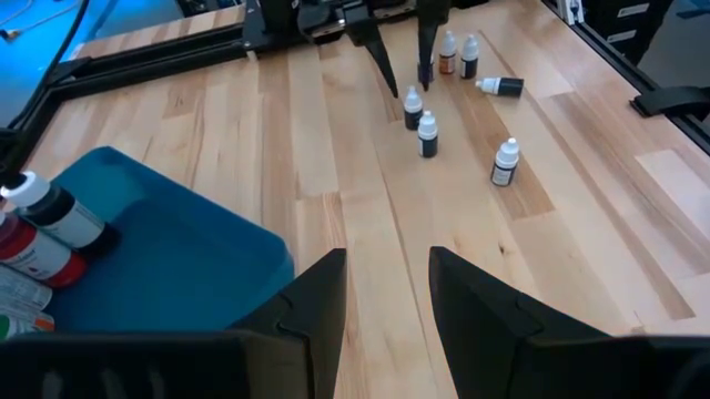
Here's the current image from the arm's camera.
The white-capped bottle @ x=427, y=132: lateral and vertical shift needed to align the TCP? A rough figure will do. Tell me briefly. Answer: You'd go 0.05 metres right and 0.00 metres up.
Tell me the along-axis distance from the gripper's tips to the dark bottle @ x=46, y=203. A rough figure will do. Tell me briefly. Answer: About 0.17 metres, forward only.
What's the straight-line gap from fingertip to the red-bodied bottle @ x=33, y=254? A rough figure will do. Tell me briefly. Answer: It measures 0.33 metres.
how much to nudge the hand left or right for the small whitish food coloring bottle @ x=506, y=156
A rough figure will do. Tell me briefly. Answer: 0.11 metres right or so.
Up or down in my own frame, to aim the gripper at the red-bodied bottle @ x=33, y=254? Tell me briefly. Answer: It's down in the gripper's frame.
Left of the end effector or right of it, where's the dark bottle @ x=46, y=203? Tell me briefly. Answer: Left, as far as I can tell.
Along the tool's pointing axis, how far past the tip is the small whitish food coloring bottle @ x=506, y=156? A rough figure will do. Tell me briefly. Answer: Something like 0.19 metres.
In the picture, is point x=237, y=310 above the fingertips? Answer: No.
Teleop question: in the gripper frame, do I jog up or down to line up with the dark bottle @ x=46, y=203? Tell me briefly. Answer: The gripper should go down.
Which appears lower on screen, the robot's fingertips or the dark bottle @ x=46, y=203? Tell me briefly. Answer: In the photo, the robot's fingertips appear lower than the dark bottle @ x=46, y=203.
